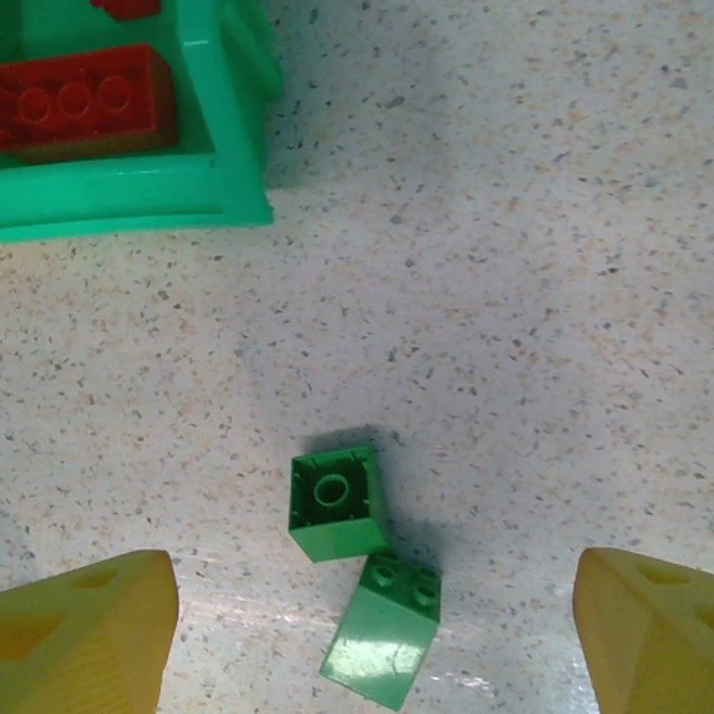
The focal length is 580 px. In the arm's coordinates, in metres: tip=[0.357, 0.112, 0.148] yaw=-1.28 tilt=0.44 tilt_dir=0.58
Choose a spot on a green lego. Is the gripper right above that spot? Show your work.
Green lego: at (338, 505)
Spot straight below the gripper: (420, 438)
Gap right in the image: about -0.029 m
Gap up in the image: about -0.021 m
Image right, in the arm's axes = (cos(yaw), sin(yaw)) = (cos(-1.28), sin(-1.28)) = (0.287, -0.958)
Image up, in the arm's axes = (-sin(yaw), cos(yaw)) = (0.958, 0.287)
Move = gap right * image right + gap up * image up = -0.029 * (0.287, -0.958) + (-0.021) * (0.958, 0.287) = (-0.028, 0.022) m
Goal = tip + move = (0.357, 0.112) + (-0.028, 0.022) = (0.329, 0.134) m
Distance to move = sqrt((-0.028)^2 + 0.022^2) = 0.036 m
Lined up (within 0.02 m)? 0.036 >= 0.02, so no
